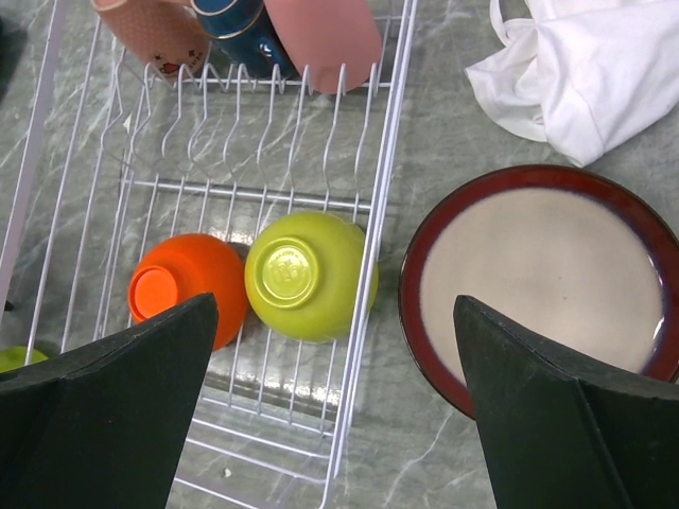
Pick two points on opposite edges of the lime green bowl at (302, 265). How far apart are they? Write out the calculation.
Actual span ≈ 9.8 cm
Edges: (291, 337), (311, 212)
Span in the image = sqrt((311 - 291)^2 + (337 - 212)^2) = 127 px
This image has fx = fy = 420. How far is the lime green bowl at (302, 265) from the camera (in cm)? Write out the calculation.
Distance = focal length * actual span / span in the image = 420 * 9.8 / 127 = 32.4 cm
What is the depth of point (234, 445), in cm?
38.8
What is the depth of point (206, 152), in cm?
43.3
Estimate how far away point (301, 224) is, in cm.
31.8
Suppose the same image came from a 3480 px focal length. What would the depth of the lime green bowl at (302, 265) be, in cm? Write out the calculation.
Distance = focal length * actual span / span in the image = 3480 * 9.8 / 127 = 268.5 cm
